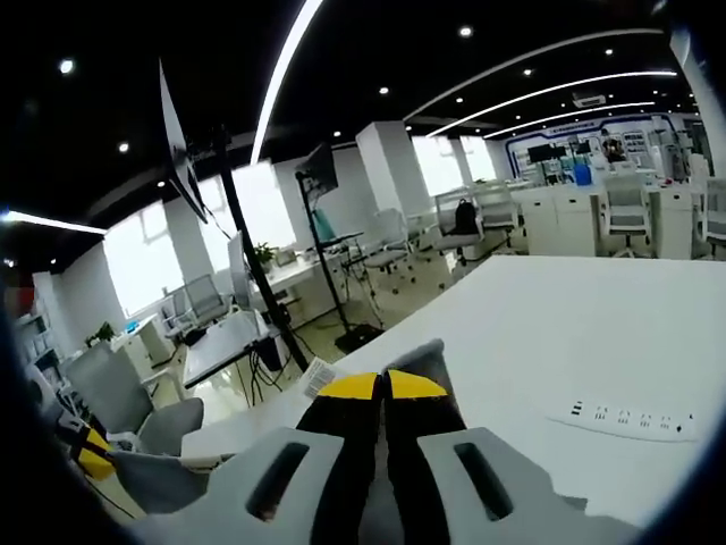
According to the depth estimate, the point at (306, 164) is 6 ft from the camera.
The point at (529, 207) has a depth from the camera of 7 ft.
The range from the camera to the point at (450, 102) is 13 ft.
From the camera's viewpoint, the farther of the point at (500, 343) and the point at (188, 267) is the point at (188, 267).
